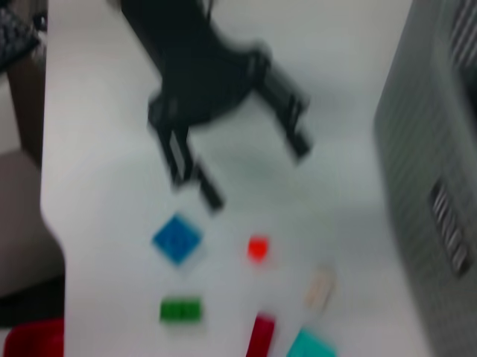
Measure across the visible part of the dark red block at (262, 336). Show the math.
Actual size: about 1.5 cm
Edge pixels: (252, 334), (271, 339)
Size in the image = sqrt((271 - 252)^2 + (339 - 334)^2) = 20 px
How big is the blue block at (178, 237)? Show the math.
Actual size: about 3.3 cm
Edge pixels: (164, 253), (190, 225)
Size in the image = sqrt((190 - 164)^2 + (253 - 225)^2) = 38 px
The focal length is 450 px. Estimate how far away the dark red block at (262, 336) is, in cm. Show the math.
Depth = focal length * actual size / size in the image = 450 * 1.5 / 20 = 33.8 cm
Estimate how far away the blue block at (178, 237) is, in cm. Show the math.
Depth = focal length * actual size / size in the image = 450 * 3.3 / 38 = 39.1 cm
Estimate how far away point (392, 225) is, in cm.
38.1
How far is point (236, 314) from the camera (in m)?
0.372
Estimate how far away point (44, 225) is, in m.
0.844
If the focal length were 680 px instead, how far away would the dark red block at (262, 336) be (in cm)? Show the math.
Depth = focal length * actual size / size in the image = 680 * 1.5 / 20 = 51.0 cm
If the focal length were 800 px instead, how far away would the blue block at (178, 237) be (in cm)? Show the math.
Depth = focal length * actual size / size in the image = 800 * 3.3 / 38 = 69.5 cm
